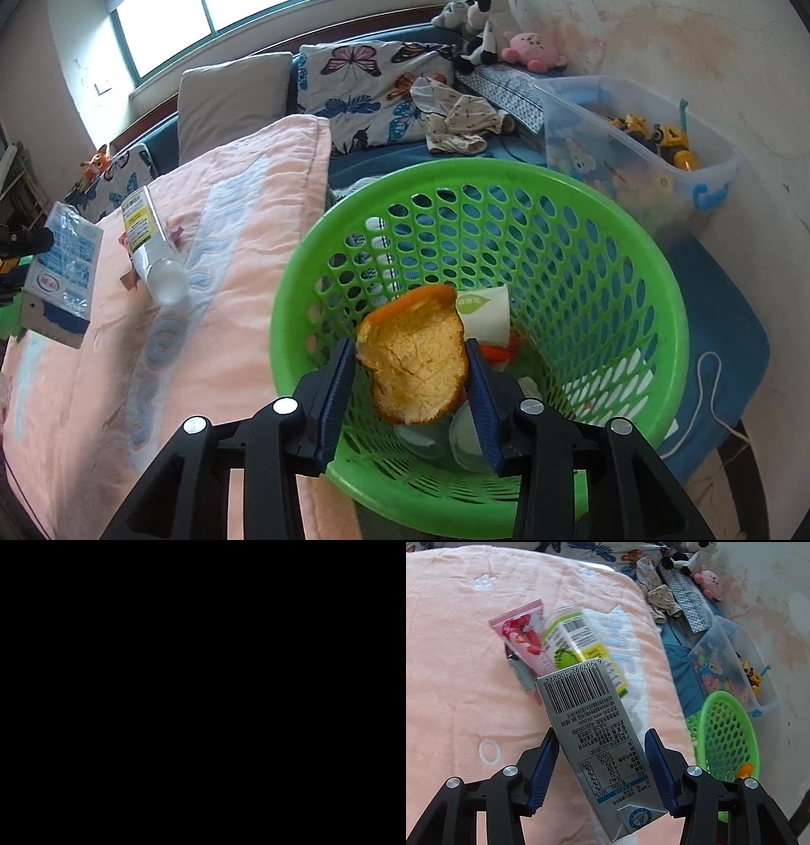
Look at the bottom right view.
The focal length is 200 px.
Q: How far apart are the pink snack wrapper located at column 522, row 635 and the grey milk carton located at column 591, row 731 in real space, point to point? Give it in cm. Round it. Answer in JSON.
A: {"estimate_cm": 18}
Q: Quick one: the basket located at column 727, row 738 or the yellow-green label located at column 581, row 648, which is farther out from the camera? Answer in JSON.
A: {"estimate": "basket"}
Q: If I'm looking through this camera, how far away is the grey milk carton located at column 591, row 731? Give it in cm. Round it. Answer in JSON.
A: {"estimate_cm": 10}
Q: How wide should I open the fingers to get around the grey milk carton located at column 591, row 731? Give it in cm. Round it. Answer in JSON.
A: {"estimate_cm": 4}
